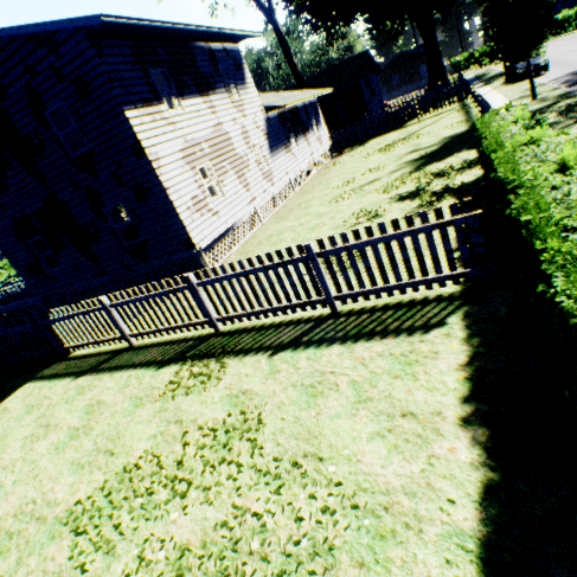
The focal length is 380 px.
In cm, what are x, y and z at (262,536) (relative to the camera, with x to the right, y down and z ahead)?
(-29, 273, 426)

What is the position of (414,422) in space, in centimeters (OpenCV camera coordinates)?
(157, 167, 476)

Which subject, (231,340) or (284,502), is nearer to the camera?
(284,502)

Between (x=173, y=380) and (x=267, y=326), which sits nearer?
(x=173, y=380)

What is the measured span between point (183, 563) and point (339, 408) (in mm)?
2618

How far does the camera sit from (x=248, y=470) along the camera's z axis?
5.15 metres

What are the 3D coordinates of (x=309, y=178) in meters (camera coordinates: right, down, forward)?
(1.39, -7.18, 24.44)

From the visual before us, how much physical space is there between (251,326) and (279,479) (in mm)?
4481

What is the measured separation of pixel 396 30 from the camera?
38936mm

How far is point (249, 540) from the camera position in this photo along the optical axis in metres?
4.17

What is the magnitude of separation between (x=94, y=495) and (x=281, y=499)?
3.29 m

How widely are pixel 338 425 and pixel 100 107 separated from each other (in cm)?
1213

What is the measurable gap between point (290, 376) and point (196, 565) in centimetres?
301

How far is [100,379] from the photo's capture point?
31.9ft

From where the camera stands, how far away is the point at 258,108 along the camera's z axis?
1974cm

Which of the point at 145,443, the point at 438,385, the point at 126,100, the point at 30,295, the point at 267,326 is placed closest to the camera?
the point at 438,385

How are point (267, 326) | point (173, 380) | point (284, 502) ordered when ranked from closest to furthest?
point (284, 502)
point (173, 380)
point (267, 326)

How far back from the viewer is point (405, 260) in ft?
22.8

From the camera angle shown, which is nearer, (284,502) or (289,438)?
(284,502)

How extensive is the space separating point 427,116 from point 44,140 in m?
26.2

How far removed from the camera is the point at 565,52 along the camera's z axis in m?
30.1

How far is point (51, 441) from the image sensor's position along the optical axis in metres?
7.95

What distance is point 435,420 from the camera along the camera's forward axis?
467 centimetres
